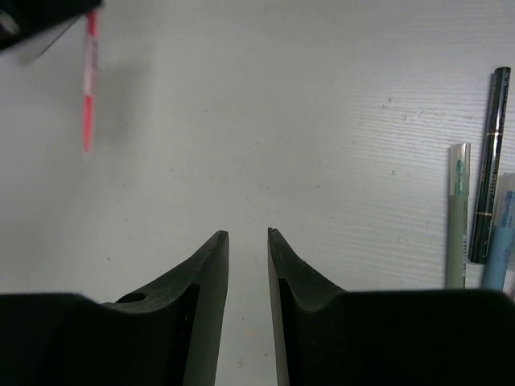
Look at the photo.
To come in line with the gripper, the grey-green pen at pixel column 460, row 152 has to travel across the image to the left.
Sideways direction for the black pen at pixel column 492, row 144 to reach alignment with the gripper, in image terms: left.
the way the light blue pen at pixel column 503, row 231 has to move sideways to be horizontally centred in the shot: left.
Along the image's vertical axis, the light blue pen at pixel column 503, row 231 is displaced from the black pen at pixel column 492, row 144 in this direction: down.
